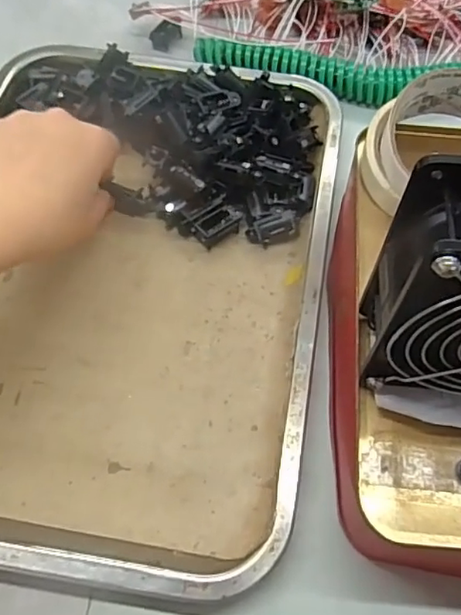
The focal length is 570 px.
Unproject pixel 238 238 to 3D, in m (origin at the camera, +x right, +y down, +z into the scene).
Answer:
(0.006, -0.047, 0.382)

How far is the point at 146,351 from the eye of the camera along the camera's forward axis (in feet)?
1.14

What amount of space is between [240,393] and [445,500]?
0.13 metres

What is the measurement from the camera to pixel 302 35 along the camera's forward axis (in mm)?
458

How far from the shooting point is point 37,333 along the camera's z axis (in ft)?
1.17

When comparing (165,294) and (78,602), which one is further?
(165,294)

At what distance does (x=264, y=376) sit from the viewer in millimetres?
340

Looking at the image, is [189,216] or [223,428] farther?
[189,216]

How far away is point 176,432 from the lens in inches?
12.92

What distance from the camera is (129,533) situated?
12.04 inches

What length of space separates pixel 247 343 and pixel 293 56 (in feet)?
0.77

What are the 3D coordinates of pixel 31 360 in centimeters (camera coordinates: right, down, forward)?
(-11.5, 2.9, 34.8)

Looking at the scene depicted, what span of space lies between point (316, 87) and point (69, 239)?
221mm

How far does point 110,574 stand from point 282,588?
8.4 centimetres

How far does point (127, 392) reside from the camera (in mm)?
337

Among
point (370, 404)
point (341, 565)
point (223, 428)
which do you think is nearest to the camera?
point (370, 404)

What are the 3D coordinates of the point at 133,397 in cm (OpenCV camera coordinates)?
(-5.4, 5.0, 33.6)

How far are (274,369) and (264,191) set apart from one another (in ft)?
0.40

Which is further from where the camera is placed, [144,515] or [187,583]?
[144,515]

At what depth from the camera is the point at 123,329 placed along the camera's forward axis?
0.35 metres

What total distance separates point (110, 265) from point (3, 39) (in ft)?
0.83

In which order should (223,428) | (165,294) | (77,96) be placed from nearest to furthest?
(223,428) → (165,294) → (77,96)

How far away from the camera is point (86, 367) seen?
0.34m
